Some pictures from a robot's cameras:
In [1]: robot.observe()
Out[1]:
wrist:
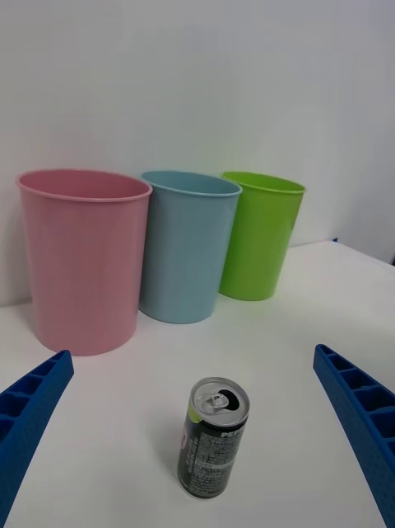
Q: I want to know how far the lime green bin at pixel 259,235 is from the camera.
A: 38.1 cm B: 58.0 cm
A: B: 58.0 cm
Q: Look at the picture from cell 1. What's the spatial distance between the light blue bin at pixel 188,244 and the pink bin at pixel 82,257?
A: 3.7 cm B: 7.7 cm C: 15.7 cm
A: C: 15.7 cm
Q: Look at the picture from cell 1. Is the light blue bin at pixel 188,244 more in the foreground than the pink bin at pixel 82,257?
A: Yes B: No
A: B: No
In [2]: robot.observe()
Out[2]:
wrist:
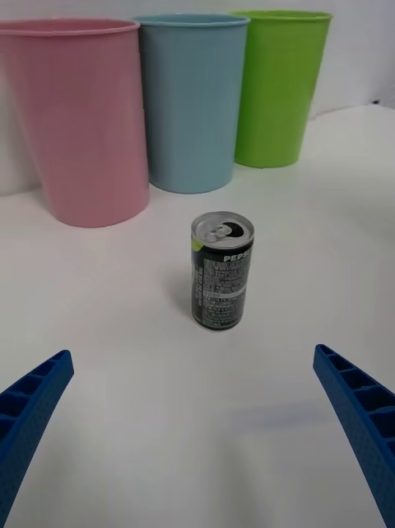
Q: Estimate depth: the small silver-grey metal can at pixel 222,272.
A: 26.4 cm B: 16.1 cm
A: A: 26.4 cm
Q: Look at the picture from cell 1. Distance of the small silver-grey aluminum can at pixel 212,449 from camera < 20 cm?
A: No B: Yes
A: A: No
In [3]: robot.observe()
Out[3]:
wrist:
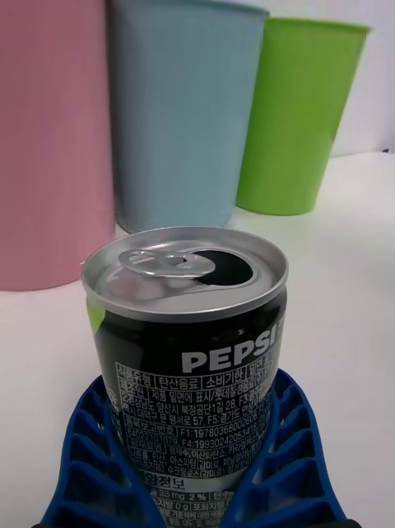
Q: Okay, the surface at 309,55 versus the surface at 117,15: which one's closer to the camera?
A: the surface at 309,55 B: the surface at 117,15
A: B: the surface at 117,15
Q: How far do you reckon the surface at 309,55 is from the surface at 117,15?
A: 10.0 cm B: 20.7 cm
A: B: 20.7 cm
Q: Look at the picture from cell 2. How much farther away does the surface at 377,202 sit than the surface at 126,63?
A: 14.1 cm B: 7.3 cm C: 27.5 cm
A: A: 14.1 cm
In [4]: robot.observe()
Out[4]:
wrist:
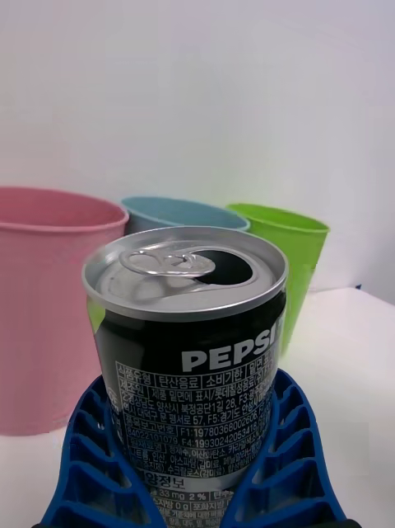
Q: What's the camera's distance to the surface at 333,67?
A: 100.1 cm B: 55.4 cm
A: B: 55.4 cm
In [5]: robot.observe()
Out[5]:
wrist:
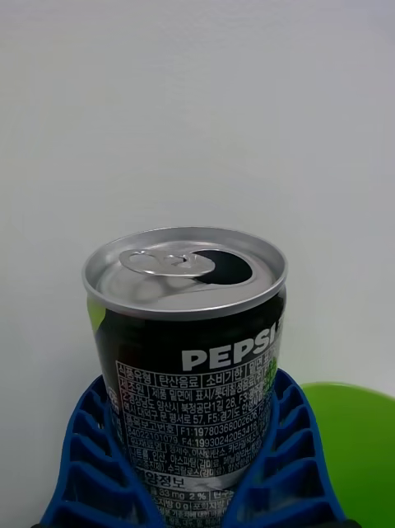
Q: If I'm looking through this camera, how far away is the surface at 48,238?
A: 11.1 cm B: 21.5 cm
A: B: 21.5 cm
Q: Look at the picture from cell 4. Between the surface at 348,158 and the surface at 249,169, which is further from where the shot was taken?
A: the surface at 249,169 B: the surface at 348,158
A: B: the surface at 348,158
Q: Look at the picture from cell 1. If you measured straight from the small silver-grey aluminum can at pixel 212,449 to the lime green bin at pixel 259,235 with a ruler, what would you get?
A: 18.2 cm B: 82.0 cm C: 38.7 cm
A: C: 38.7 cm
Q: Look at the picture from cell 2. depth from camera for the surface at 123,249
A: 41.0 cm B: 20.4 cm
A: A: 41.0 cm
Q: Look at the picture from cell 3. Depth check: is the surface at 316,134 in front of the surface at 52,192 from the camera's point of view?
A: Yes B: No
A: B: No
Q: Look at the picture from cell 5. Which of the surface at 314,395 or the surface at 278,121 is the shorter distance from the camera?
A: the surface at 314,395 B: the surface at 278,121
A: B: the surface at 278,121
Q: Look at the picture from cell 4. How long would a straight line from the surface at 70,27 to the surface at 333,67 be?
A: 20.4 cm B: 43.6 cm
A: B: 43.6 cm
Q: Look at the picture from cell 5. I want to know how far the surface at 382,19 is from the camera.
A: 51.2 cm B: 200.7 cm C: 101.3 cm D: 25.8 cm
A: D: 25.8 cm
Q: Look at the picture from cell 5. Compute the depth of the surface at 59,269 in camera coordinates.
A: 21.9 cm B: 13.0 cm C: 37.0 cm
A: A: 21.9 cm
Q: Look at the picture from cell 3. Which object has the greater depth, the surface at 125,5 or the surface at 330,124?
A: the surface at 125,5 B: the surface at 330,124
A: B: the surface at 330,124
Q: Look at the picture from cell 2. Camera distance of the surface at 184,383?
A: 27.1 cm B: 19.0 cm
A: A: 27.1 cm
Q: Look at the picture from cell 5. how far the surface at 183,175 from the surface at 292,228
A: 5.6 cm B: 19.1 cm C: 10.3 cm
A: C: 10.3 cm
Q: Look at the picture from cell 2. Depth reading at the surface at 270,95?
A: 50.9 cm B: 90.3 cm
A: A: 50.9 cm
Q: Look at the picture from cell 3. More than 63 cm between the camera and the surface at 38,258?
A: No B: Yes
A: A: No
